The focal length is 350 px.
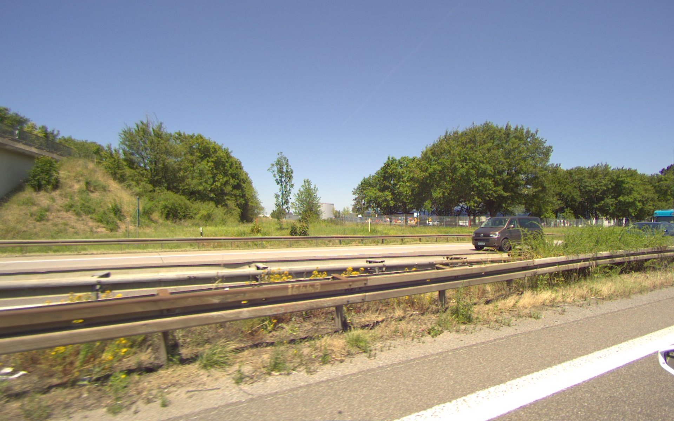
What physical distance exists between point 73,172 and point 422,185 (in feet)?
161

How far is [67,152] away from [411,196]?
44834 mm

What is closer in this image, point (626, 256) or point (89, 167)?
point (626, 256)

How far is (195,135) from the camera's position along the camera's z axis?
44170 mm

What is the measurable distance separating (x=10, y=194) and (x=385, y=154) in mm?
62636

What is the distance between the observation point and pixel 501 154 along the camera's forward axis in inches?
2177

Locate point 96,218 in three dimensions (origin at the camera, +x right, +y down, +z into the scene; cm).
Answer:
(-1717, 36, 2442)

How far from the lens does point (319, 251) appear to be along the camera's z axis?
1741 cm

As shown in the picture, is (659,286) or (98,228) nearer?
(659,286)

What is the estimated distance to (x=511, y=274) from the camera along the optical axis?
6080mm

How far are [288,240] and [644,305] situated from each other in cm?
2341

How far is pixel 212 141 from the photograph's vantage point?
46.7 m

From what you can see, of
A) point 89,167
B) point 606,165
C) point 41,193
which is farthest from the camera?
point 606,165

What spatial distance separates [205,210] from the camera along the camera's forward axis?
3511 cm

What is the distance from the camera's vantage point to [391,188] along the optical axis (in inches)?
2920

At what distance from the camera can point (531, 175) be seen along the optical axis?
59696mm

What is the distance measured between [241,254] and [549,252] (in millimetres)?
12771

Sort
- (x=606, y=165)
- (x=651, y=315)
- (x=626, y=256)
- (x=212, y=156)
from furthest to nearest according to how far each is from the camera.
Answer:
(x=606, y=165)
(x=212, y=156)
(x=626, y=256)
(x=651, y=315)

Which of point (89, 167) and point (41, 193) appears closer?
point (41, 193)

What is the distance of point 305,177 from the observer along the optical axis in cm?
5297

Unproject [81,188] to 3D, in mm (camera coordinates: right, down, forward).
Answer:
(-19329, -1782, 25848)

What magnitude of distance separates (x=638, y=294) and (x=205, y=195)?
4240cm

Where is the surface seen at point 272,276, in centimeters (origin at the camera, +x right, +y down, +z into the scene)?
(-85, 77, 438)
